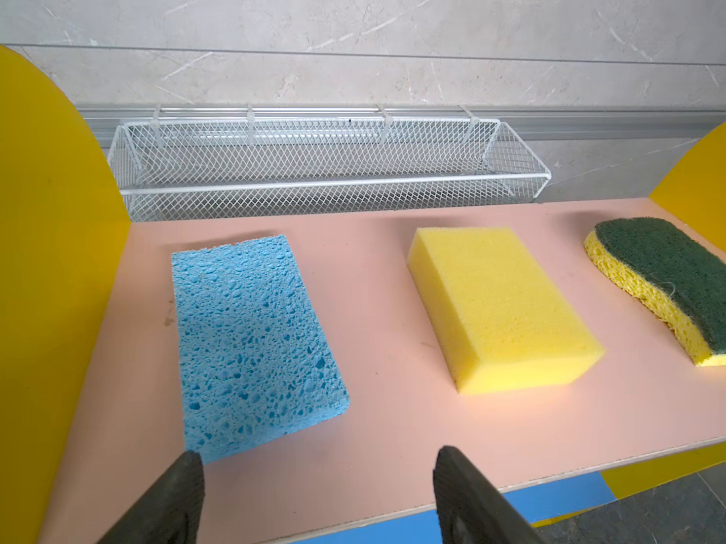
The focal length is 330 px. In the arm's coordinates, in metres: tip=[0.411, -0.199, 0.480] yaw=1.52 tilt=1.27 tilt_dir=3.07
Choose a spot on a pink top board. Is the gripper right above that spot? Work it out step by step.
Pink top board: pixel (348, 471)
Spot straight below the gripper: (310, 523)
Error right in the picture ≈ 0.017 m
Error up in the picture ≈ 0.019 m
Picture right, in the arm's axes = (cos(yaw), sin(yaw)) = (cos(1.52), sin(1.52)) = (0.051, 0.999)
Picture up, in the arm's axes = (-sin(yaw), cos(yaw)) = (-0.999, 0.051)
Move = error right * picture right + error up * picture up = 0.017 * (0.051, 0.999) + 0.019 * (-0.999, 0.051) = (-0.018, 0.018) m
Goal = tip + move = (0.411, -0.199) + (-0.018, 0.018) = (0.393, -0.181) m
Length of the move = sqrt((-0.018)^2 + 0.018^2) = 0.025 m
Lined up (within 0.02 m)? 0.025 >= 0.02, so no
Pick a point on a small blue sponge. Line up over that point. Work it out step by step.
Small blue sponge: pixel (263, 385)
Spot straight below the gripper: (310, 523)
Error right in the picture ≈ -0.024 m
Error up in the picture ≈ 0.048 m
Picture right, in the arm's axes = (cos(yaw), sin(yaw)) = (cos(1.52), sin(1.52)) = (0.051, 0.999)
Picture up, in the arm's axes = (-sin(yaw), cos(yaw)) = (-0.999, 0.051)
Move = error right * picture right + error up * picture up = -0.024 * (0.051, 0.999) + 0.048 * (-0.999, 0.051) = (-0.049, -0.022) m
Goal = tip + move = (0.411, -0.199) + (-0.049, -0.022) = (0.362, -0.221) m
Length of the move = sqrt((-0.049)^2 + (-0.022)^2) = 0.054 m
Already lined up (within 0.02 m)? 0.054 >= 0.02, so no
